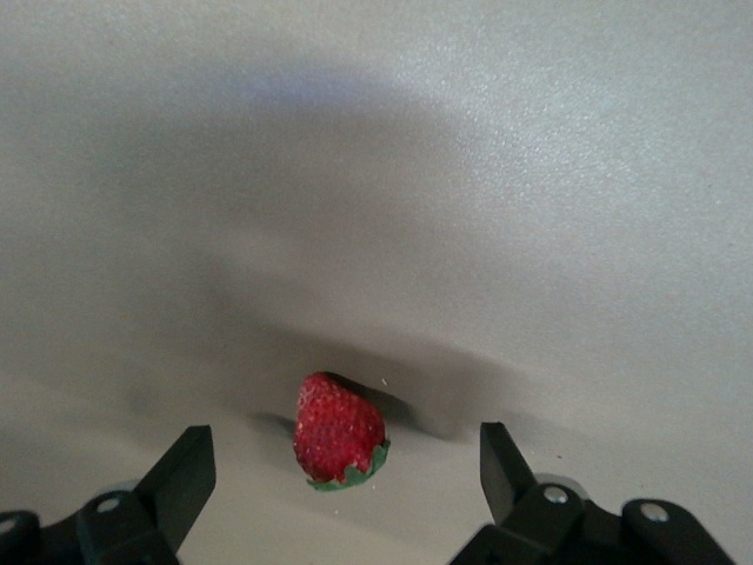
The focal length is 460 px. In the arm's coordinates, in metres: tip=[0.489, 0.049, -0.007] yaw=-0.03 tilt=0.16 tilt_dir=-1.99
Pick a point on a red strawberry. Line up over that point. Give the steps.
Red strawberry: pixel (339, 443)
Spot straight below the gripper: (349, 450)
Error right in the image ≈ 0.001 m
Error up in the image ≈ 0.021 m
Image right, in the arm's axes = (cos(yaw), sin(yaw)) = (cos(-0.03), sin(-0.03)) = (1.000, -0.030)
Image up, in the arm's axes = (-sin(yaw), cos(yaw)) = (0.030, 1.000)
Move = error right × image right + error up × image up = 0.001 × (1.000, -0.030) + 0.021 × (0.030, 1.000) = (0.002, 0.021) m
Target = tip + move = (0.489, 0.049) + (0.002, 0.021) = (0.491, 0.070) m
Length of the move = √(0.002² + 0.021²) = 0.021 m
Lined up before the move (within 0.02 m)? 0.021 ≥ 0.02, so no
